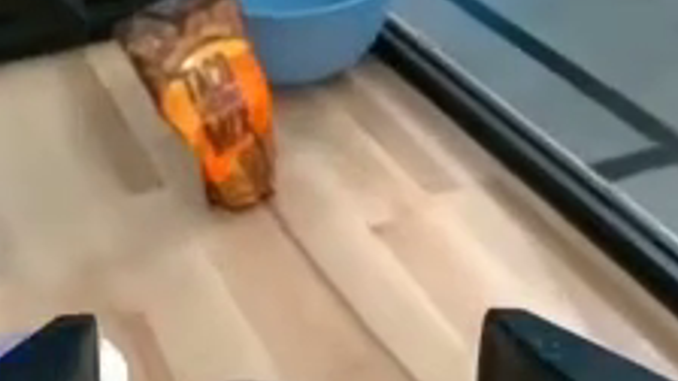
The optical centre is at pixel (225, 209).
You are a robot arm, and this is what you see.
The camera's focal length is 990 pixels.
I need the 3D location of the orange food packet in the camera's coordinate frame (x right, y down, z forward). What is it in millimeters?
(-18, -81, 525)
